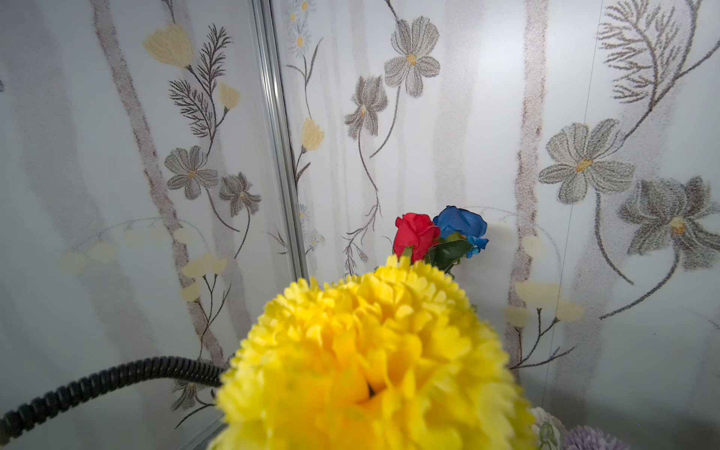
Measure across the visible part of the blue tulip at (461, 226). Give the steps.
Actual size ≈ 6.4 cm
Opposite edges: (441, 211), (485, 245)
Apparent size = √((485 − 441)² + (245 − 211)²) = 56 px
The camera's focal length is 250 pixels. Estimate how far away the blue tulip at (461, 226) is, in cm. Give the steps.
Depth = focal length × actual size / apparent size = 250 × 6.4 / 56 = 28.6 cm
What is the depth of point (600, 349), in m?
0.361
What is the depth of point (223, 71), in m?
0.544
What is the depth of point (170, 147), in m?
0.494
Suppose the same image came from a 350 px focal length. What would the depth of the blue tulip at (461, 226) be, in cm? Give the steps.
Depth = focal length × actual size / apparent size = 350 × 6.4 / 56 = 40.0 cm
